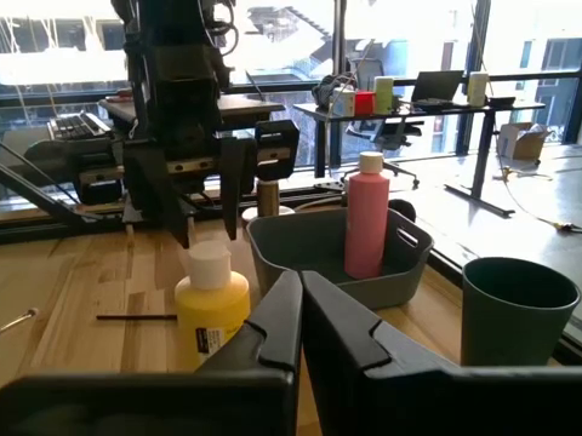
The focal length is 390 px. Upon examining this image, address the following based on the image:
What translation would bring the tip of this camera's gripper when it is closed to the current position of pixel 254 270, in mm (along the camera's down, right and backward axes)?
(56, -57, -440)

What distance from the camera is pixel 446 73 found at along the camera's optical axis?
106.71 inches

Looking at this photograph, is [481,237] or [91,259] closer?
[91,259]

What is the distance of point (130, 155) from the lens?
0.913 feet

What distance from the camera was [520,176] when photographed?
378.7 centimetres

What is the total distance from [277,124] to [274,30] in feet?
11.172

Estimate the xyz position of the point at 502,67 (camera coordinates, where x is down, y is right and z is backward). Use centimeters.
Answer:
(-155.5, 217.0, -413.6)

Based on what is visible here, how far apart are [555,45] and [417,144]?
194.7 centimetres

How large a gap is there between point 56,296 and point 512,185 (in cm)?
379.3

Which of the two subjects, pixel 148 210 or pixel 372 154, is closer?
pixel 148 210

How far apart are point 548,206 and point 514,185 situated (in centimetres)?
49.8

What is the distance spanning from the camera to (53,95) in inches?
121.86

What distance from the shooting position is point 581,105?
4.666 m

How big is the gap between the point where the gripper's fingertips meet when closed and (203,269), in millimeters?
141

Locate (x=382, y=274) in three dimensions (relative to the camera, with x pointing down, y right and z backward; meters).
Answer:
(0.075, 0.121, -0.530)

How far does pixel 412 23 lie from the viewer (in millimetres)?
3602

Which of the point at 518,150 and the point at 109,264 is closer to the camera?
the point at 109,264

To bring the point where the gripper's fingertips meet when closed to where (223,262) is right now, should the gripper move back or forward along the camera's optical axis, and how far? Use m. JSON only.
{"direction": "forward", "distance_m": 0.132}

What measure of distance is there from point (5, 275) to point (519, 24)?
486.5cm

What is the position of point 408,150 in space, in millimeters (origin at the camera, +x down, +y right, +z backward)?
(-660, 1139, -3912)

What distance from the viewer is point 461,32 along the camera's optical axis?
148.18 inches

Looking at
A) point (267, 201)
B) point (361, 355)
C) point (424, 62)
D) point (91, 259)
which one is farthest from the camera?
point (424, 62)

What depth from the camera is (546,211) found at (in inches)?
117.79

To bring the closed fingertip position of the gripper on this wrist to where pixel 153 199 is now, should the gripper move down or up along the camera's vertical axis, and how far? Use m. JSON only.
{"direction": "up", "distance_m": 0.033}

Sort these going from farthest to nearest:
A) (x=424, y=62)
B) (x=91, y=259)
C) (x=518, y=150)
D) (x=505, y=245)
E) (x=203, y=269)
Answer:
1. (x=518, y=150)
2. (x=424, y=62)
3. (x=505, y=245)
4. (x=91, y=259)
5. (x=203, y=269)

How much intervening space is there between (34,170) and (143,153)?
66.7 cm

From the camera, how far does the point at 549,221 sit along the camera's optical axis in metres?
2.822
